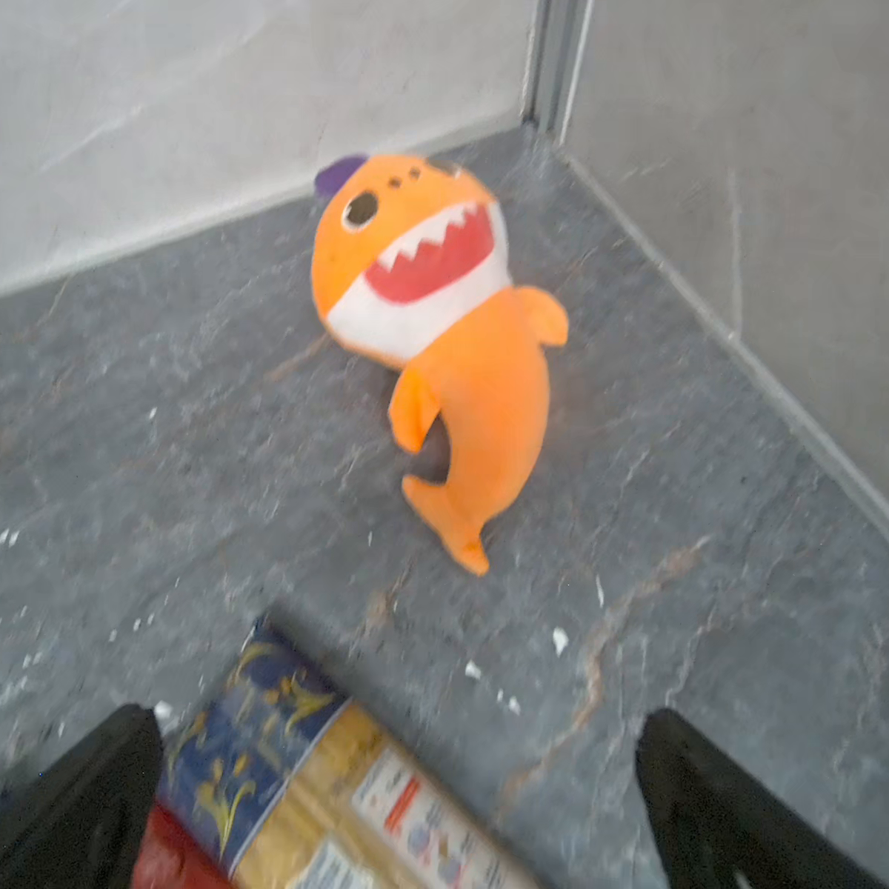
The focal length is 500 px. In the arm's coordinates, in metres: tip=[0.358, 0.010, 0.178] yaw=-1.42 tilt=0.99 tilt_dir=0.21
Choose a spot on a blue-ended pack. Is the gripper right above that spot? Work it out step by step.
Blue-ended pack: at (272, 732)
Where the gripper would land: (423, 742)
Gap right in the picture ~ -0.065 m
Gap up in the picture ~ 0.004 m
Picture right, in the arm's axes = (cos(yaw), sin(yaw)) = (cos(-1.42), sin(-1.42)) = (0.150, -0.989)
Picture up, in the arm's axes = (-sin(yaw), cos(yaw)) = (0.989, 0.150)
Move = gap right * picture right + gap up * picture up = -0.065 * (0.150, -0.989) + 0.004 * (0.989, 0.150) = (-0.006, 0.065) m
New position = tip + move = (0.358, 0.010) + (-0.006, 0.065) = (0.352, 0.075) m
Length of the move = sqrt((-0.006)**2 + 0.065**2) = 0.065 m
Lined up (within 0.02 m)? 0.065 >= 0.02, so no
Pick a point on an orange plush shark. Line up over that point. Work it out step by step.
Orange plush shark: at (441, 323)
Where the gripper would land: (423, 742)
Gap right in the picture ~ 0.018 m
Gap up in the picture ~ 0.182 m
Picture right, in the arm's axes = (cos(yaw), sin(yaw)) = (cos(-1.42), sin(-1.42)) = (0.150, -0.989)
Picture up, in the arm's axes = (-sin(yaw), cos(yaw)) = (0.989, 0.150)
Move = gap right * picture right + gap up * picture up = 0.018 * (0.150, -0.989) + 0.182 * (0.989, 0.150) = (0.183, 0.009) m
New position = tip + move = (0.358, 0.010) + (0.183, 0.009) = (0.541, 0.019) m
Length of the move = sqrt(0.183**2 + 0.009**2) = 0.183 m
Lined up before the move (within 0.02 m)? 0.183 >= 0.02, so no
